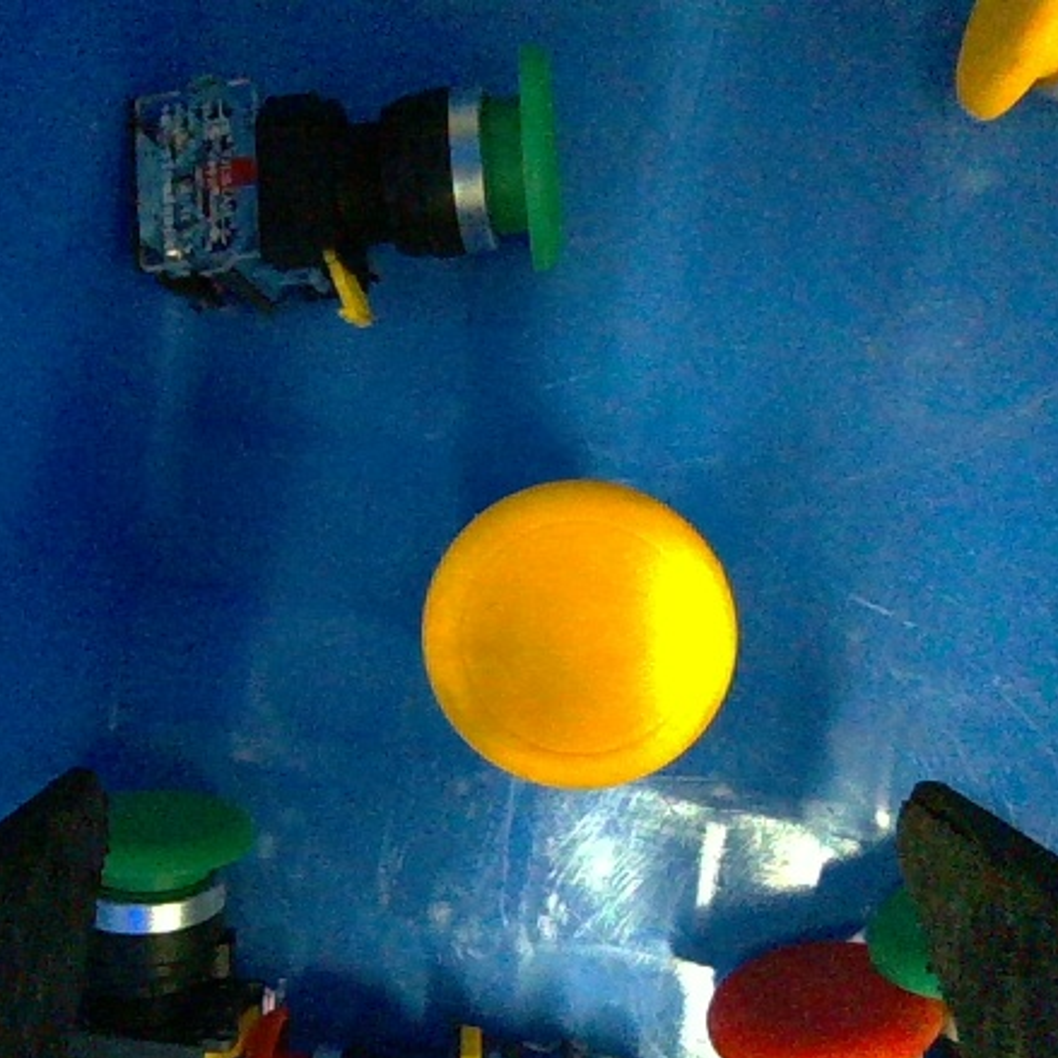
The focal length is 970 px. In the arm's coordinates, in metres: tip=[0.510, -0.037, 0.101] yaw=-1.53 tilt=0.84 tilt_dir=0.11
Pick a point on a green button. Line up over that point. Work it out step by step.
Green button: pixel (355, 181)
Spot straight below the gripper: (473, 847)
Error right in the picture ~ -0.022 m
Error up in the picture ~ 0.107 m
Picture right, in the arm's axes = (cos(yaw), sin(yaw)) = (cos(-1.53), sin(-1.53)) = (0.041, -0.999)
Picture up, in the arm's axes = (-sin(yaw), cos(yaw)) = (0.999, 0.041)
Move = error right * picture right + error up * picture up = -0.022 * (0.041, -0.999) + 0.107 * (0.999, 0.041) = (0.106, 0.026) m
Goal = tip + move = (0.510, -0.037) + (0.106, 0.026) = (0.616, -0.011) m
Length of the move = sqrt(0.106**2 + 0.026**2) = 0.109 m
Lined up before the move (within 0.02 m)? 0.109 >= 0.02, so no
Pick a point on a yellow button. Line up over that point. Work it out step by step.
Yellow button: pixel (579, 635)
Spot straight below the gripper: (473, 847)
Error right in the picture ~ 0.011 m
Error up in the picture ~ 0.020 m
Picture right, in the arm's axes = (cos(yaw), sin(yaw)) = (cos(-1.53), sin(-1.53)) = (0.041, -0.999)
Picture up, in the arm's axes = (-sin(yaw), cos(yaw)) = (0.999, 0.041)
Move = error right * picture right + error up * picture up = 0.011 * (0.041, -0.999) + 0.020 * (0.999, 0.041) = (0.020, -0.010) m
Goal = tip + move = (0.510, -0.037) + (0.020, -0.010) = (0.530, -0.047) m
Length of the move = sqrt(0.020**2 + (-0.010)**2) = 0.022 m
Lined up before the move (within 0.02 m)? 0.022 >= 0.02, so no
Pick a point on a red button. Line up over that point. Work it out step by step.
Red button: pixel (827, 1013)
Spot straight below the gripper: (473, 847)
Error right in the picture ~ 0.059 m
Error up in the picture ~ -0.027 m
Picture right, in the arm's axes = (cos(yaw), sin(yaw)) = (cos(-1.53), sin(-1.53)) = (0.041, -0.999)
Picture up, in the arm's axes = (-sin(yaw), cos(yaw)) = (0.999, 0.041)
Move = error right * picture right + error up * picture up = 0.059 * (0.041, -0.999) + (-0.027) * (0.999, 0.041) = (-0.025, -0.060) m
Goal = tip + move = (0.510, -0.037) + (-0.025, -0.060) = (0.485, -0.097) m
Length of the move = sqrt((-0.025)**2 + (-0.060)**2) = 0.065 m
Lined up before the move (within 0.02 m)? 0.065 >= 0.02, so no
